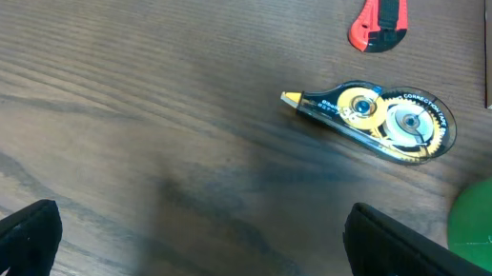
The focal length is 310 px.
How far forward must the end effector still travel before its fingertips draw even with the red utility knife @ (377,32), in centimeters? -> 17.2 cm.
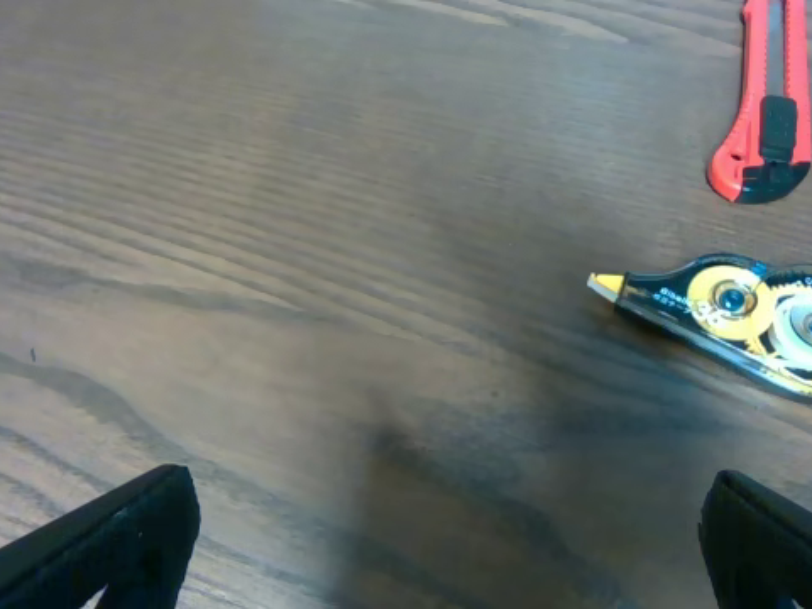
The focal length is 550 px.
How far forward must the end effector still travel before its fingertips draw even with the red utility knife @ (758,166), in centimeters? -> 17.3 cm.
